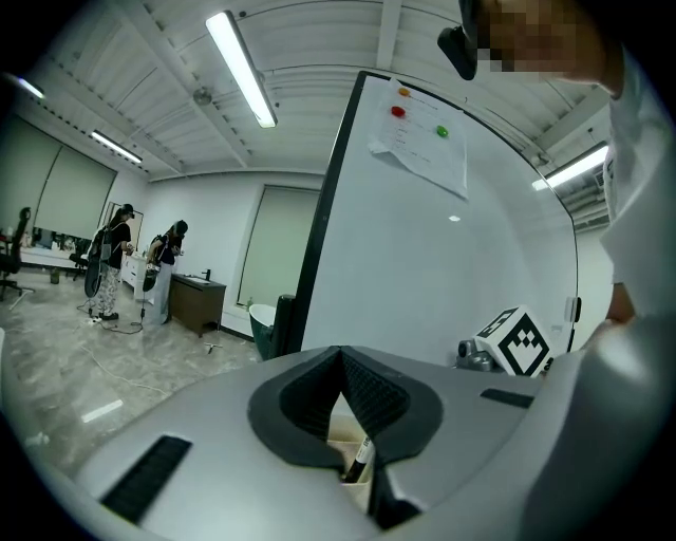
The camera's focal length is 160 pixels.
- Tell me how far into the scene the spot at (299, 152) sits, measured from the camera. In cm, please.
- 209.1 centimetres
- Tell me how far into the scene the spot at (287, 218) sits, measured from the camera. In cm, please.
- 234.2 centimetres
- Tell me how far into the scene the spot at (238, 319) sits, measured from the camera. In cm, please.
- 212.8 centimetres
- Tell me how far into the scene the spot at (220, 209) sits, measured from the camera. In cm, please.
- 227.9 centimetres
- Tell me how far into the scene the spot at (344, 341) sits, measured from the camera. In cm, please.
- 19.7 centimetres
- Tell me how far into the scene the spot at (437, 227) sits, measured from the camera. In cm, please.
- 21.8 centimetres
